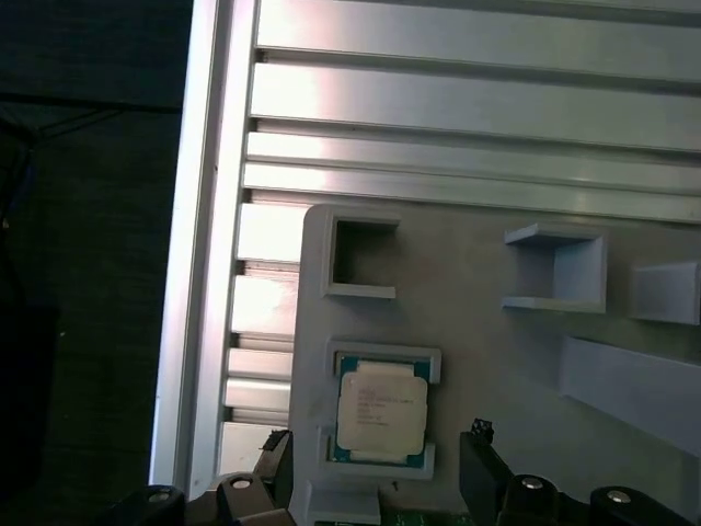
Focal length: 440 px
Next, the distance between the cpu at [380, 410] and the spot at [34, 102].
Around 100.1 centimeters, point to point.

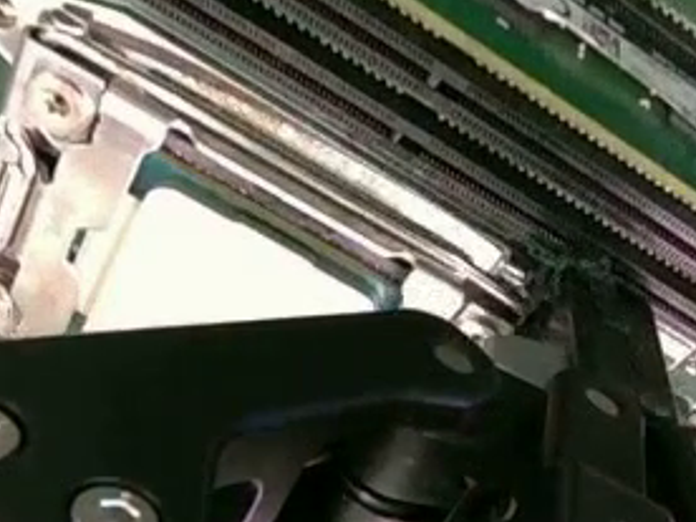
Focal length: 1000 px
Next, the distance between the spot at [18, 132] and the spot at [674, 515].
Around 10.8 centimeters, point to point.

